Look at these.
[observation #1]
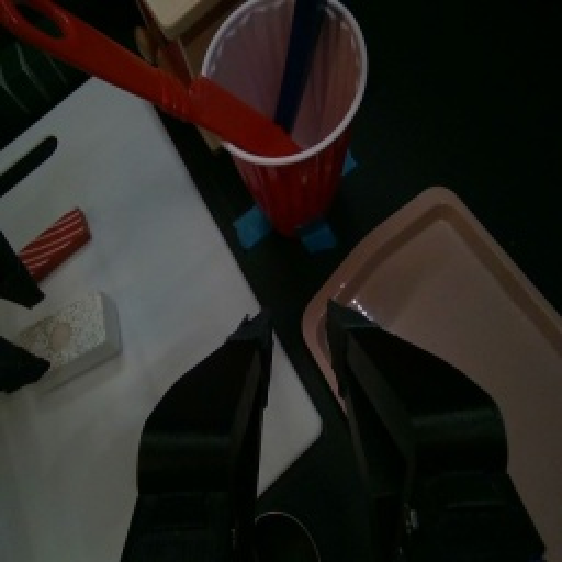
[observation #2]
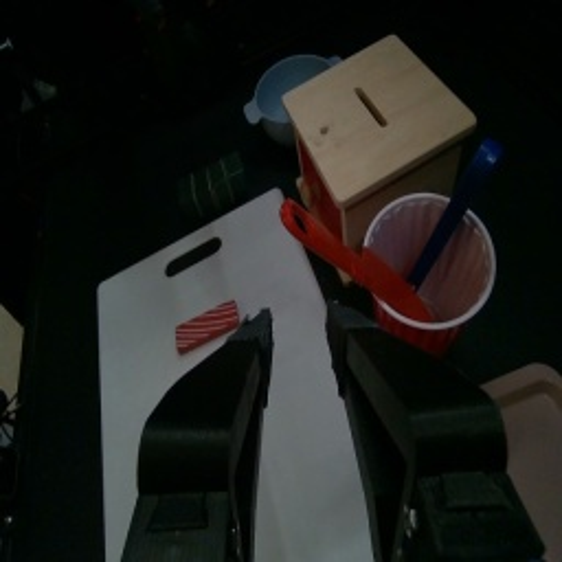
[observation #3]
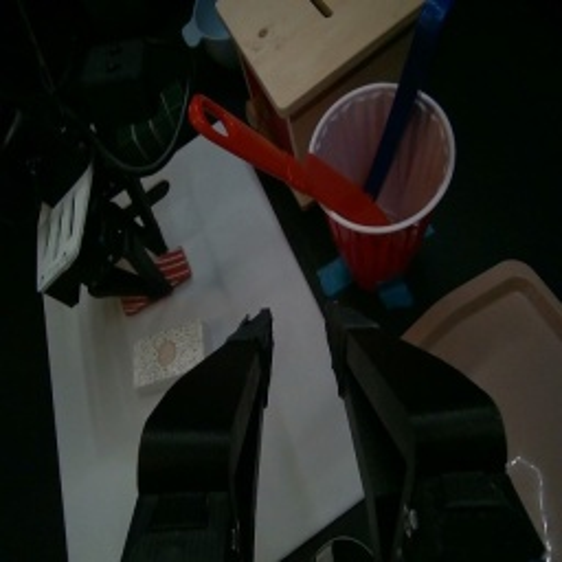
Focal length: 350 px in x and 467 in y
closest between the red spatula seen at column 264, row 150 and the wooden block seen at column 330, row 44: The red spatula
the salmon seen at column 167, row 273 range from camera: 13.7 in
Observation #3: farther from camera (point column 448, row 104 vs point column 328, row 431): Point column 448, row 104
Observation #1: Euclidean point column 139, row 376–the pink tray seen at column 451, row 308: 9.0 in
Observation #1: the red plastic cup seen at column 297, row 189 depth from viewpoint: 8.2 in
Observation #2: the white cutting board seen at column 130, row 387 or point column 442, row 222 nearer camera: Point column 442, row 222
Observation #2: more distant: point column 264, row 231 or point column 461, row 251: Point column 264, row 231
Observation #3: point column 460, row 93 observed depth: 14.3 in
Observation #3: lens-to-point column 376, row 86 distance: 9.8 in
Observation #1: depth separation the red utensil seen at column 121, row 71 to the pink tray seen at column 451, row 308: 3.6 in
